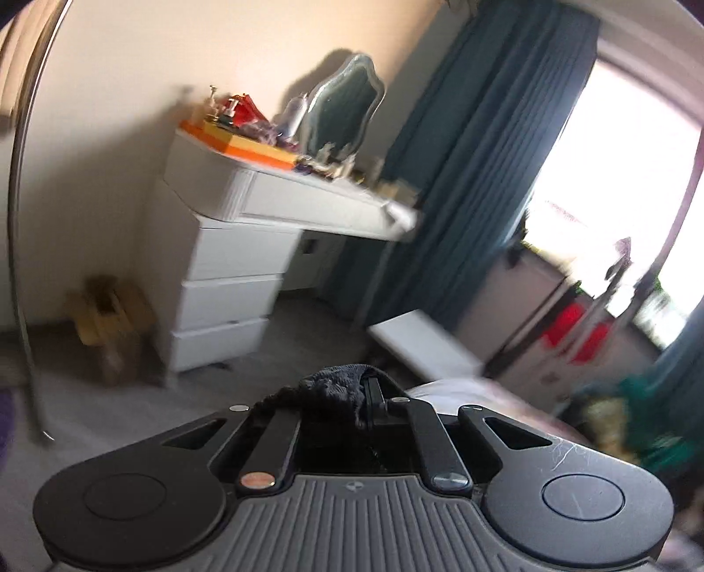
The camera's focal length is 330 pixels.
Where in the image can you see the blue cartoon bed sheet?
I don't see any blue cartoon bed sheet in this image.
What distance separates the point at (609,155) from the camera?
134.1 cm
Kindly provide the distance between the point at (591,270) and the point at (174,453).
198.8 cm
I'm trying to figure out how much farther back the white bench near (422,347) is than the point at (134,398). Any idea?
35.5 cm
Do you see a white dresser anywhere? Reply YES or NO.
YES
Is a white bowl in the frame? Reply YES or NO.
NO
